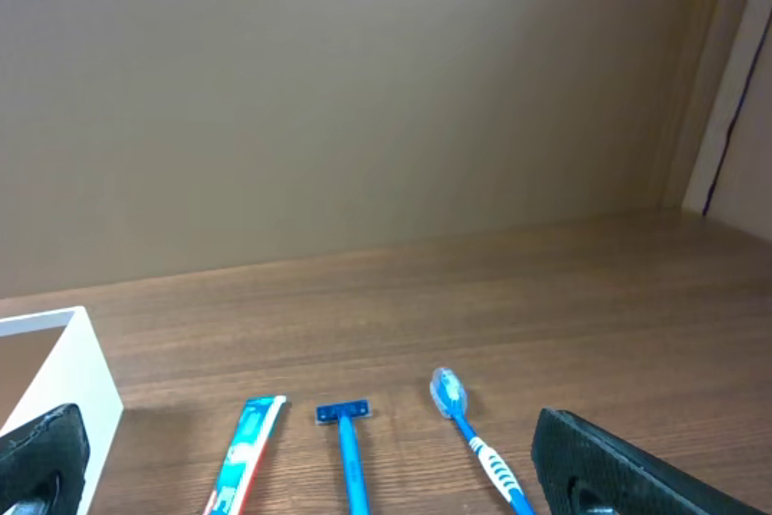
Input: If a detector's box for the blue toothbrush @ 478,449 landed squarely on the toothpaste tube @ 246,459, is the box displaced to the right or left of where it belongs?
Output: left
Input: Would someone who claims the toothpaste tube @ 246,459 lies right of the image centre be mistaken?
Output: yes
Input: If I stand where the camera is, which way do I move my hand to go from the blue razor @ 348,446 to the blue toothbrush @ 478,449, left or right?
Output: right
